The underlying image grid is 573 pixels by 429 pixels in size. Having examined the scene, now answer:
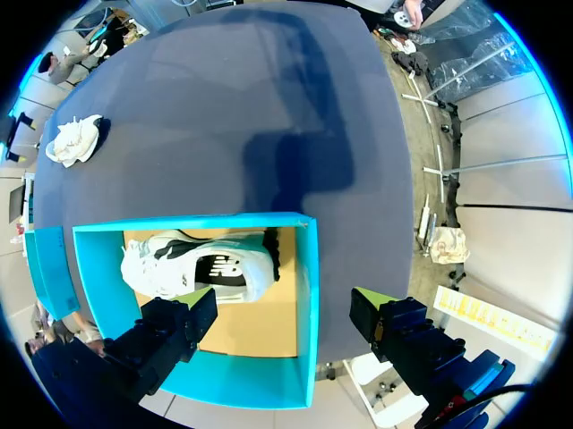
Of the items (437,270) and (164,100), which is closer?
(164,100)

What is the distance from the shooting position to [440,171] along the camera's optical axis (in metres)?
1.087

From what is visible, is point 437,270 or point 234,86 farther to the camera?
point 437,270

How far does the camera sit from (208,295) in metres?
0.098

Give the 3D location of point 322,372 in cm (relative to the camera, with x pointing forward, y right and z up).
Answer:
(104.8, 28.1, -114.6)

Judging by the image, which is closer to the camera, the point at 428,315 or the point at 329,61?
the point at 329,61

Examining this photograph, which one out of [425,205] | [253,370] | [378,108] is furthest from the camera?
[425,205]

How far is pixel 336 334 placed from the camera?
324 mm

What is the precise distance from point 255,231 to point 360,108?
0.300 meters

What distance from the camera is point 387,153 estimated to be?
30.5cm

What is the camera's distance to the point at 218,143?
294 mm

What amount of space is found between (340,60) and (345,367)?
1.612 meters

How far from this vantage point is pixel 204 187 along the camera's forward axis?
29.8 cm

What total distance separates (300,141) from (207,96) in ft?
0.678

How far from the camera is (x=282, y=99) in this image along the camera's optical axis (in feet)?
0.961

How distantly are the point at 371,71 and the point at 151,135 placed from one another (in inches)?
19.30

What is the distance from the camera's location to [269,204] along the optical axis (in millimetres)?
303

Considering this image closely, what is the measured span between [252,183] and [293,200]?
7.1 cm

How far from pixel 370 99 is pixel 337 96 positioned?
7.3 centimetres

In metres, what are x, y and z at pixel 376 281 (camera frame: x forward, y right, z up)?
(0.319, 0.175, -0.119)

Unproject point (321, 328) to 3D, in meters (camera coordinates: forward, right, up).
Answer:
(0.322, 0.072, -0.215)

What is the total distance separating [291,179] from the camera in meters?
0.302

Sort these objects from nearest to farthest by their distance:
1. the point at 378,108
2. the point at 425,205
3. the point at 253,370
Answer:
the point at 253,370, the point at 378,108, the point at 425,205
